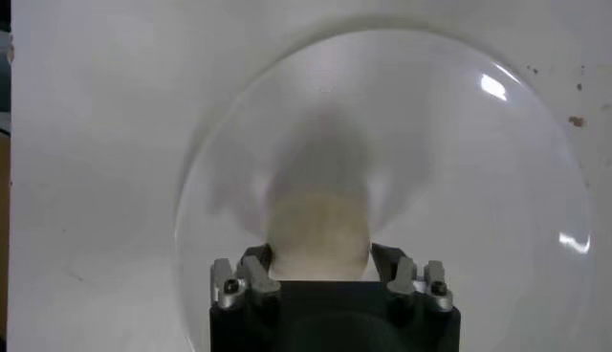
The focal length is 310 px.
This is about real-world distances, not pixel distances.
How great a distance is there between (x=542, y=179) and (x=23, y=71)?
0.396m

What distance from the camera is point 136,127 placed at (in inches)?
9.01

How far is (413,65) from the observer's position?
0.237 metres

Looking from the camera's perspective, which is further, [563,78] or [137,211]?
[563,78]

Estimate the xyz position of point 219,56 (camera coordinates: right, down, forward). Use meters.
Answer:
(-0.067, -0.090, 0.233)

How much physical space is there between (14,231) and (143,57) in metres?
0.155

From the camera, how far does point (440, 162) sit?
25.2cm

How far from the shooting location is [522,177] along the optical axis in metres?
0.253

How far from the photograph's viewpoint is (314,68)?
0.227 meters

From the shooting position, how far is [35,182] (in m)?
0.222

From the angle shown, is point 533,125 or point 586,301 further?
point 586,301

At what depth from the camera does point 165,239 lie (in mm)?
234

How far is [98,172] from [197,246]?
91mm

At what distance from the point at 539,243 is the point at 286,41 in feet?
0.859

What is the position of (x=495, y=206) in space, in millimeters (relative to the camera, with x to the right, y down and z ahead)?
(155, 24, 259)

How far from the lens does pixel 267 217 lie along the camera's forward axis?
9.22 inches

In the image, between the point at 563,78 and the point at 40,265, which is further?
the point at 563,78

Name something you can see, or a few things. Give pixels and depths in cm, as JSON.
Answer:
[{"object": "plate", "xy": [459, 163], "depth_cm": 25.4}]
